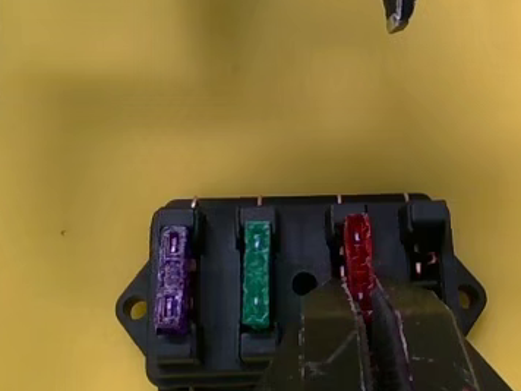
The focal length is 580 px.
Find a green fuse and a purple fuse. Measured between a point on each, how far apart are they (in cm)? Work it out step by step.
Green fuse: pixel (256, 276), depth ≈ 11.9 cm
Purple fuse: pixel (173, 278), depth ≈ 11.7 cm
Gap across the image ≈ 1.7 cm
Depth gap = 11.9 − 11.7 = 0.2 cm
Straight-line distance = √(gap across the image² + depth gap²) = √(1.7² + 0.2²) = 1.7 cm
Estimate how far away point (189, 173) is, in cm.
14.3
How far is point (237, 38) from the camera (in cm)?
15.3
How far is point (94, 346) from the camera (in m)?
0.13
